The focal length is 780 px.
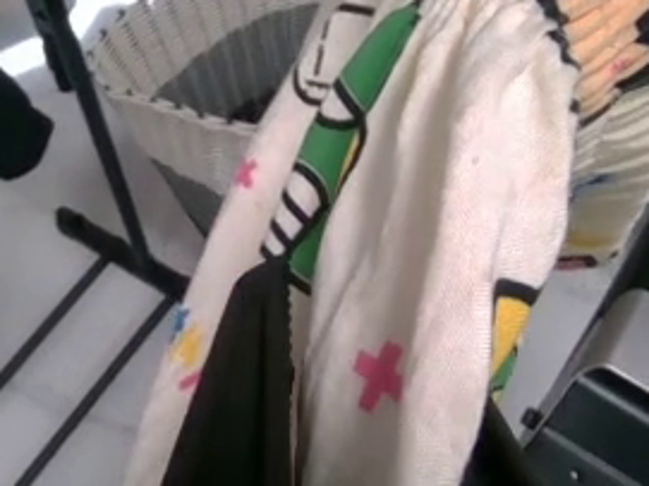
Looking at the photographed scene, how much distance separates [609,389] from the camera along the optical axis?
37.2cm

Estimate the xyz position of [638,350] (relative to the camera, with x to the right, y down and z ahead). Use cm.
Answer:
(14.6, 5.2, 37.6)

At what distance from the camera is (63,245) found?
4.344 ft

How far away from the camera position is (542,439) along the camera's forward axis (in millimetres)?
379

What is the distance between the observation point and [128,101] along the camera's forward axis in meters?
0.91

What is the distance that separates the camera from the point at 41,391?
1.18 metres

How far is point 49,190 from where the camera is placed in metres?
1.39

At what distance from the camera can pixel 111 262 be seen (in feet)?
4.28

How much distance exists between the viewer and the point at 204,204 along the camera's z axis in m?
1.06

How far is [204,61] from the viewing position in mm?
1130

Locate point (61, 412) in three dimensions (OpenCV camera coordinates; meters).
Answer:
(-0.410, 0.264, 1.159)
